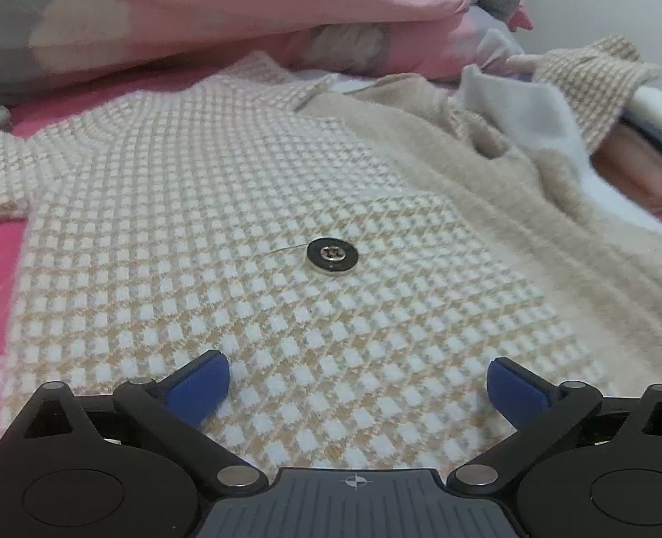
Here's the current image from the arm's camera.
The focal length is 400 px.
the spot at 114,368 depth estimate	13.2 cm
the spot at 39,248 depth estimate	16.3 cm
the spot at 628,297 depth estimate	21.0 cm
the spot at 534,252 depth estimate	24.3 cm
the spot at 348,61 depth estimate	54.8 cm
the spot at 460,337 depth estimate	17.0 cm
